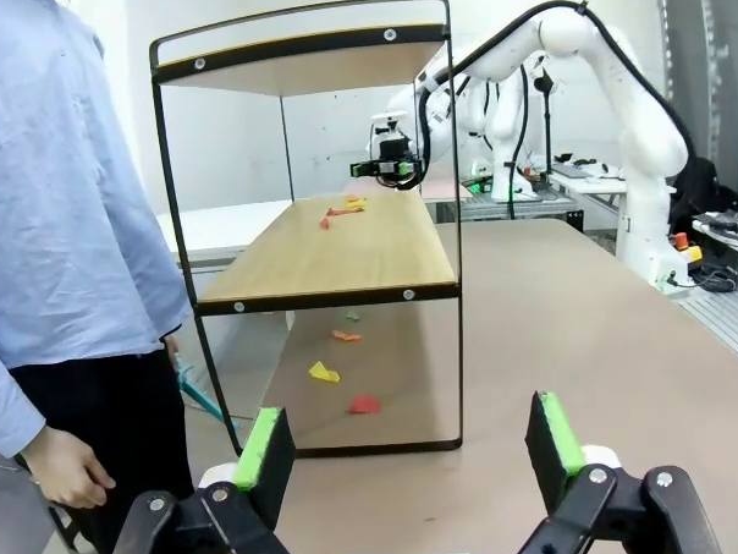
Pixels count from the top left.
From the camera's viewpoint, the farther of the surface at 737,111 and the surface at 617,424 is the surface at 737,111.
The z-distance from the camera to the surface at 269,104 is three hundred twenty-eight centimetres.
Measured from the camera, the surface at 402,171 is ninety-one centimetres away.
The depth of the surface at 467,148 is two hundred seventy centimetres.
